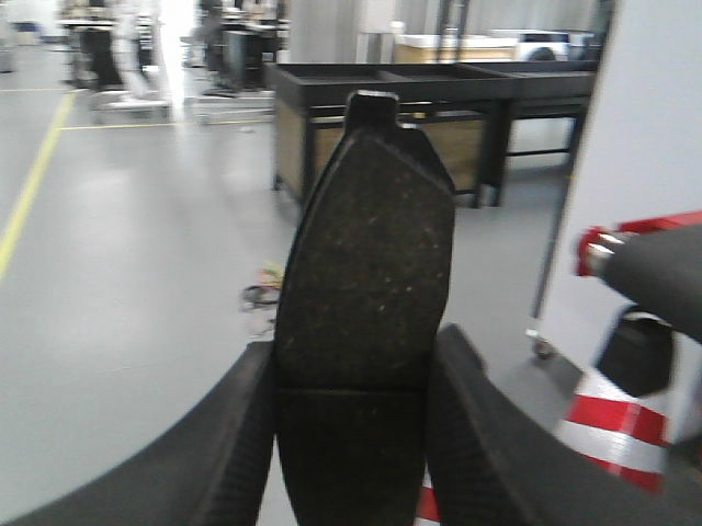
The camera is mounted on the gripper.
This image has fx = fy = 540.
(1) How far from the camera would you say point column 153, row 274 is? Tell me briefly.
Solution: Seen from the camera, point column 153, row 274 lies at a depth of 233.4 centimeters.
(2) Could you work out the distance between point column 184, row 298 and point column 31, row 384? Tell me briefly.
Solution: The Euclidean distance from point column 184, row 298 to point column 31, row 384 measures 62.6 centimeters.
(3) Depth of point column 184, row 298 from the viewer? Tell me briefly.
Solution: Point column 184, row 298 has a depth from the camera of 216.8 centimeters.
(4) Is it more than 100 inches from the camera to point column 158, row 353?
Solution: Nope.
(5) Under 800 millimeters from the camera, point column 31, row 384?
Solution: Nope.
